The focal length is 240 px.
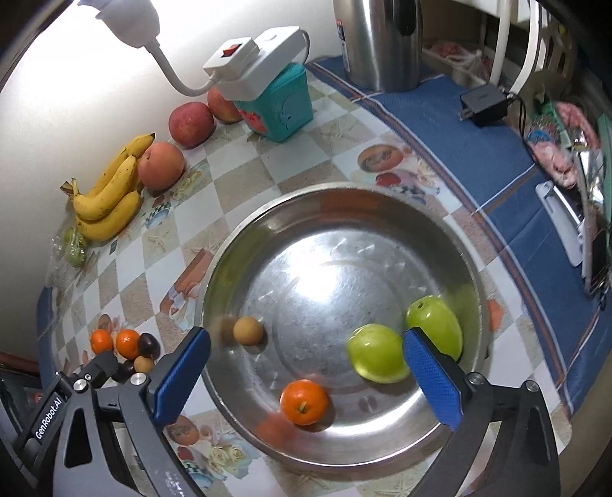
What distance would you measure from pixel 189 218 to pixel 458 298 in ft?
0.966

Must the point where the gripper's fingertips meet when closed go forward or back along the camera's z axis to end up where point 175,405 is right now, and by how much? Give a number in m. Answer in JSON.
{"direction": "back", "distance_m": 0.065}

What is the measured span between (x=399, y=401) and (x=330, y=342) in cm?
7.9

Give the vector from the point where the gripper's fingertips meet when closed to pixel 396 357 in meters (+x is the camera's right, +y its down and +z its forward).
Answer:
(0.060, 0.027, 0.011)

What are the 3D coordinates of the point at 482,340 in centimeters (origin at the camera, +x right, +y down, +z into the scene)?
(12.9, 5.6, 12.6)

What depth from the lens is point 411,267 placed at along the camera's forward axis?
18.6cm

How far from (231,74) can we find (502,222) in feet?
0.977

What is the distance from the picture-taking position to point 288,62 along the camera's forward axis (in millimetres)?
184

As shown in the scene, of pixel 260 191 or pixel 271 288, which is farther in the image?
pixel 260 191

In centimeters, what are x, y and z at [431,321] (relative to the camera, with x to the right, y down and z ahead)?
(8.8, 4.1, 14.2)

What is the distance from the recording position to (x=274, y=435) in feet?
0.492

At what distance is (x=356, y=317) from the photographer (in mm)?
187

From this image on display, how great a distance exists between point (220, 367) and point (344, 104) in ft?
1.138

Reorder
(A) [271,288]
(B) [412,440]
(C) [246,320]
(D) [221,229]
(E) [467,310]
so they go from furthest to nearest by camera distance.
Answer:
(D) [221,229], (A) [271,288], (C) [246,320], (E) [467,310], (B) [412,440]

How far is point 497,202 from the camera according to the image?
0.182m

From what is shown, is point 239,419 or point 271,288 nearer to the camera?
point 239,419

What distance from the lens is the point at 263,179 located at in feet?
0.821

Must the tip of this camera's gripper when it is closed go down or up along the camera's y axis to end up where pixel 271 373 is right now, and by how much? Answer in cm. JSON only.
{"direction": "down", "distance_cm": 5.9}

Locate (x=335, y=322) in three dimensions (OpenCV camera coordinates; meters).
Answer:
(0.026, 0.049, 0.189)

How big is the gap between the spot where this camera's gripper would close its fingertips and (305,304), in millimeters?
70

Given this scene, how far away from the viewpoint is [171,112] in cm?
30.0

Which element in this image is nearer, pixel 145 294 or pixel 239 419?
pixel 239 419

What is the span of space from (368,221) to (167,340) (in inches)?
9.61

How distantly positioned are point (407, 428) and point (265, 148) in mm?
329

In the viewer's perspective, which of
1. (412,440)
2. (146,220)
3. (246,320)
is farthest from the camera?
(146,220)

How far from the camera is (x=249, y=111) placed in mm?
229

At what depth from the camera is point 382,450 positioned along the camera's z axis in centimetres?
12.5
